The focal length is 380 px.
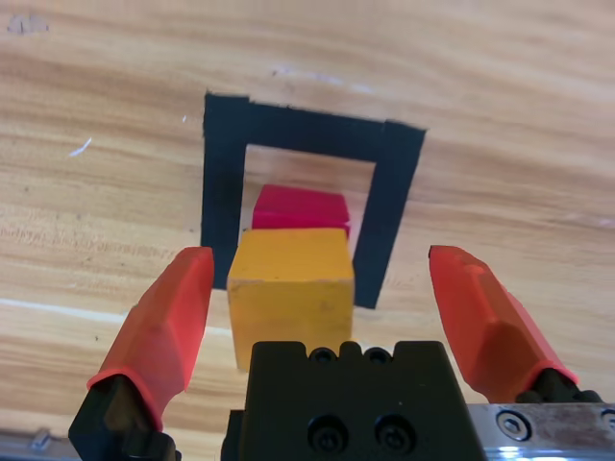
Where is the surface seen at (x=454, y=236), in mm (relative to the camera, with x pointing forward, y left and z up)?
(198, -77, 1)

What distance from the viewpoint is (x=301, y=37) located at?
16.0cm

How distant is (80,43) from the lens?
0.161 m

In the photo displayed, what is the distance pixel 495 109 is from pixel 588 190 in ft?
0.220

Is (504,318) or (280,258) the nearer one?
(504,318)

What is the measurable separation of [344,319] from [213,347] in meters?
0.132

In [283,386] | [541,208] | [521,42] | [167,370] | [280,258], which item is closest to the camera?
[283,386]

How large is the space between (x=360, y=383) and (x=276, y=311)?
53mm

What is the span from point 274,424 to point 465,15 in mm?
170

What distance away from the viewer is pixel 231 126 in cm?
17.5

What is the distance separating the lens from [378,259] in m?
0.204

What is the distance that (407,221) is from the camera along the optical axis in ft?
0.637

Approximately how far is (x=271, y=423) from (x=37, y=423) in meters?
0.278

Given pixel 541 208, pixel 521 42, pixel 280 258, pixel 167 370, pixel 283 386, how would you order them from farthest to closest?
1. pixel 541 208
2. pixel 521 42
3. pixel 280 258
4. pixel 167 370
5. pixel 283 386

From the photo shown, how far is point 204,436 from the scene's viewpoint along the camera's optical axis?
0.859ft

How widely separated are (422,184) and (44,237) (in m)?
0.199

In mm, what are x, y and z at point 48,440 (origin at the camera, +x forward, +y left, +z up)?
(260, 181, -141)

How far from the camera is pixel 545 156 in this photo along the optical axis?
179 mm

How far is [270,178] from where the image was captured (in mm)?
185

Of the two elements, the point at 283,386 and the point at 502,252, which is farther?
the point at 502,252

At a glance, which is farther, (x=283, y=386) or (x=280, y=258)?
(x=280, y=258)

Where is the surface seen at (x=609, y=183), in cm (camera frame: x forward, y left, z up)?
(18.5, -15.0, 2.7)

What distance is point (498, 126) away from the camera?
0.174 metres
